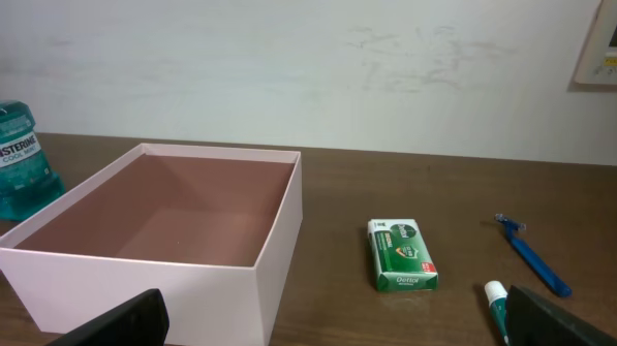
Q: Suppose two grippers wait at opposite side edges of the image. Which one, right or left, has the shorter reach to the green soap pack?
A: right
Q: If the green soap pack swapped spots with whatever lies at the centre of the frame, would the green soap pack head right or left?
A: left
